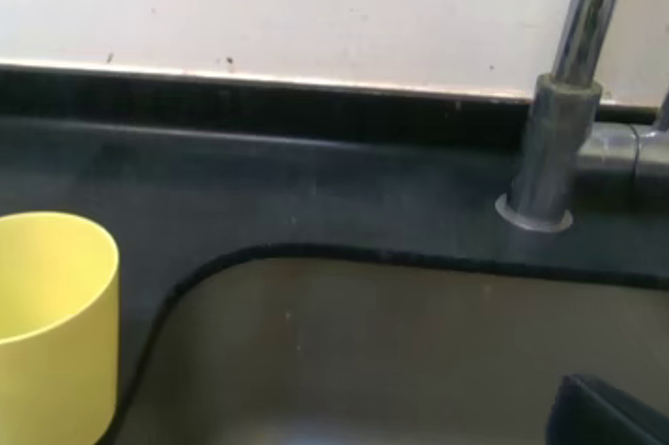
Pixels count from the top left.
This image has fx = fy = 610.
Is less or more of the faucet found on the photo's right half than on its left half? More
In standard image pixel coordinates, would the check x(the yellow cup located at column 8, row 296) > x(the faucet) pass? No
